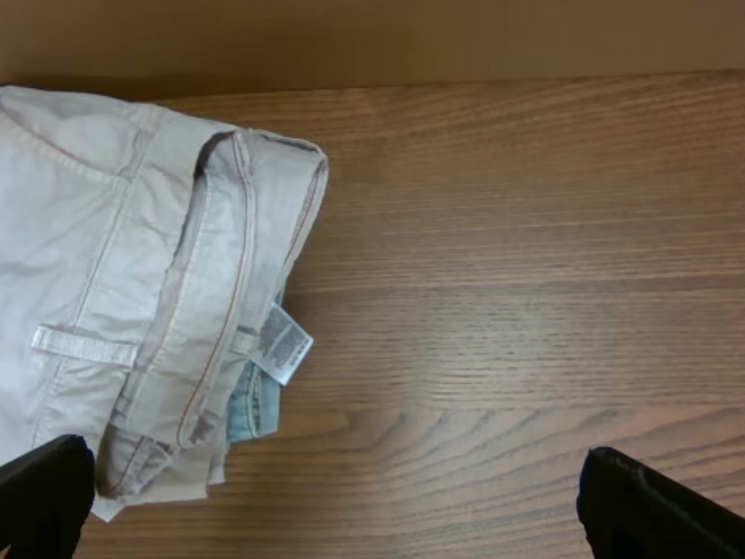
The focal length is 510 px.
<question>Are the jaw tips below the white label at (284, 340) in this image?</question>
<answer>Yes.</answer>
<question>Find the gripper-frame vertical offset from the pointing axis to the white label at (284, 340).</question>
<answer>Move the gripper 10.4cm down.</answer>
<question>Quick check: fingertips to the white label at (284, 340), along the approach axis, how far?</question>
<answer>20.8cm or so.</answer>
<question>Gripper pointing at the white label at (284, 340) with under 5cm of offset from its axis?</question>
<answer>no</answer>
